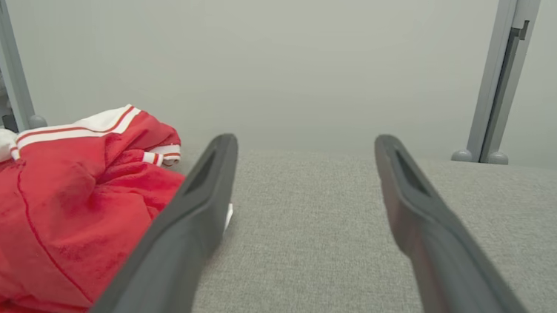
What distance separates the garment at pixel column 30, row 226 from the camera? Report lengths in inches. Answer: Looks like 8.1 inches.
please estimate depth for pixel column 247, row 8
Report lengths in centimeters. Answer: Somewhere near 66.5 centimeters.
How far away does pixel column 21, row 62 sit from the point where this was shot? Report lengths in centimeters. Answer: 84.3 centimeters, roughly.
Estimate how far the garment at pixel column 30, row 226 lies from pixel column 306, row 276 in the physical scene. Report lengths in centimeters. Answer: roughly 17.6 centimeters
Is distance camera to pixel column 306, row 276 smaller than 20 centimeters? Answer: no
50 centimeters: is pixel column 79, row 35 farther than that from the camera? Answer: yes
